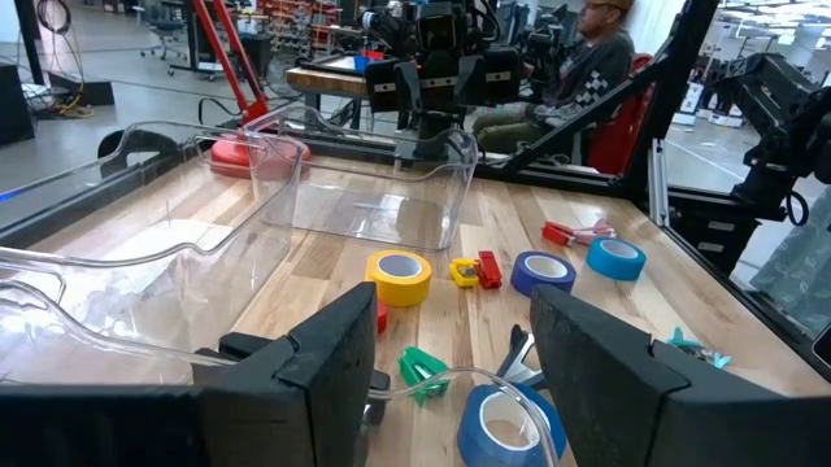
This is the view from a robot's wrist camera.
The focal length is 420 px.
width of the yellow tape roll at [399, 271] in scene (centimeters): 5.4
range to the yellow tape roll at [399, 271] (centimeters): 38.5
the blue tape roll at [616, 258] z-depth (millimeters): 448
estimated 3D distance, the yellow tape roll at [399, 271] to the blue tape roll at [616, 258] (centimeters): 23.8
